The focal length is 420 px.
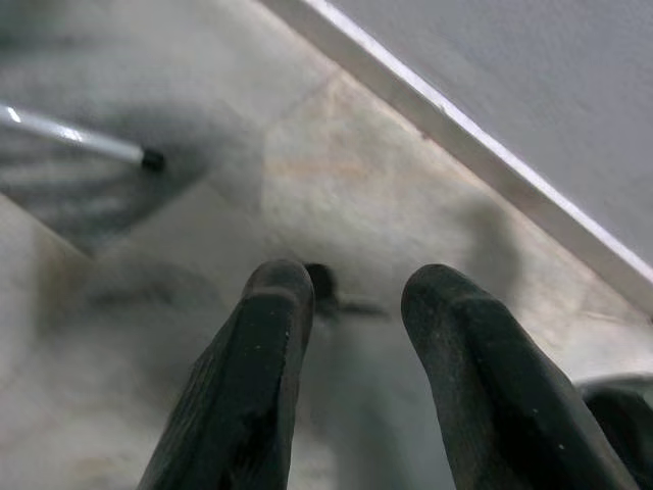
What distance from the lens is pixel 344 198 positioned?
2.190 ft

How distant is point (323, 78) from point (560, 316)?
0.568m

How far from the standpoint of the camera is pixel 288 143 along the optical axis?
0.663 m

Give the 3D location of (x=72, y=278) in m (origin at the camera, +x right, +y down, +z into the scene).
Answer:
(-0.381, 0.044, 0.603)

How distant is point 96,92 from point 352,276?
19.21 inches

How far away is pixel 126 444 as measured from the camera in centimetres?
59.2

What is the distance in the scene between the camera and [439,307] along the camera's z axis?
0.082 meters

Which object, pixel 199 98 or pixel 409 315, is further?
pixel 199 98

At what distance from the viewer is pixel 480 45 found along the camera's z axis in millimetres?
483

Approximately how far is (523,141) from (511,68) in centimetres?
12.3

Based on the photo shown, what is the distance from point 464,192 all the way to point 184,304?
48.6cm

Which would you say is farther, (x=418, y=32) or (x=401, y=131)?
(x=401, y=131)

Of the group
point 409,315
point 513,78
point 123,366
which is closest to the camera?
point 409,315

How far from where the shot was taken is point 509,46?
1.498ft

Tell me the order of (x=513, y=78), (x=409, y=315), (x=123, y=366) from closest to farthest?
(x=409, y=315) < (x=513, y=78) < (x=123, y=366)

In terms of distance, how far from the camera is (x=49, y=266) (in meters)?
0.601

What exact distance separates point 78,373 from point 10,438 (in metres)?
0.119

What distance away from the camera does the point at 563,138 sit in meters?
0.520

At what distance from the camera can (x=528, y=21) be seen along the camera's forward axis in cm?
41.8

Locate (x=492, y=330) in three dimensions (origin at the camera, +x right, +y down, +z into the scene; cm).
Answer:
(2.6, 1.4, 6.8)

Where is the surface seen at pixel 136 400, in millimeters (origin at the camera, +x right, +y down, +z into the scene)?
(-285, 221, 598)

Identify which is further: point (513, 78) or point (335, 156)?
point (335, 156)

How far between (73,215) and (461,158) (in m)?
0.613
